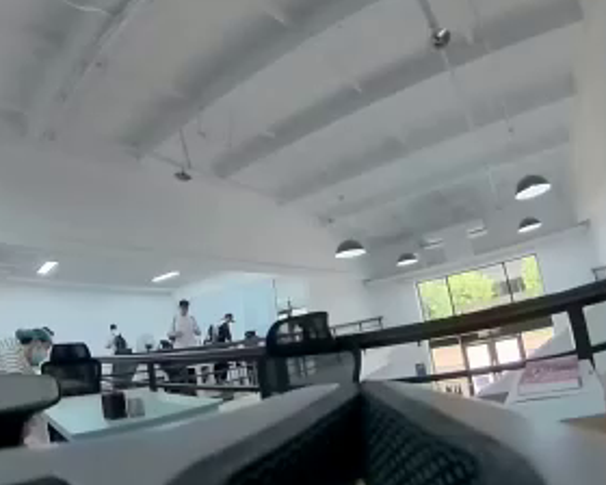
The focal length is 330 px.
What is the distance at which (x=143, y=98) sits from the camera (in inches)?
131.23

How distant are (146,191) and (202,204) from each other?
3.002 feet

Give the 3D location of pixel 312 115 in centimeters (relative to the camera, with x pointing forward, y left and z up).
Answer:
(417.7, -10.0, 168.2)

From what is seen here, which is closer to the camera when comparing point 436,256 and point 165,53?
point 165,53

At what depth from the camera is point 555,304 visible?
947 mm

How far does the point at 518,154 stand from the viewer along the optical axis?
15.667ft

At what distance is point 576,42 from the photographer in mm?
2664

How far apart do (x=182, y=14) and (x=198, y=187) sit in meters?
3.144

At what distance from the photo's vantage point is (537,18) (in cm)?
250.3

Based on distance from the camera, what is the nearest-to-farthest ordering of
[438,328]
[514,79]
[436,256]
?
[438,328], [514,79], [436,256]

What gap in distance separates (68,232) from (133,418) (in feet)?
12.841

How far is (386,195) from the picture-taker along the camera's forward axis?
236.06 inches

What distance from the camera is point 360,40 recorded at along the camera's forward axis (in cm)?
294.6

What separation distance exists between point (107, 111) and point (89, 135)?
2.065 feet

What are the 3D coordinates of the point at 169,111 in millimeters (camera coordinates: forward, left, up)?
(3631, 1594, 1503)

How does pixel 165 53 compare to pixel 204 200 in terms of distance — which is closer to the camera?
pixel 165 53

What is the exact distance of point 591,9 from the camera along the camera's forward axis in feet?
6.836

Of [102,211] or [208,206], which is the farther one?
[208,206]

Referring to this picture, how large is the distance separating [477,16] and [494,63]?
97.9 centimetres

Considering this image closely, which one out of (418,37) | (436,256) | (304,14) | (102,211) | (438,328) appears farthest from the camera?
(436,256)

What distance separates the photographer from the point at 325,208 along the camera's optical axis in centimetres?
635.5

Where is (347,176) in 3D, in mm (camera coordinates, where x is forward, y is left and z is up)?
(5398, -734, 1116)

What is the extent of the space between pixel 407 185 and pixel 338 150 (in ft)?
5.530
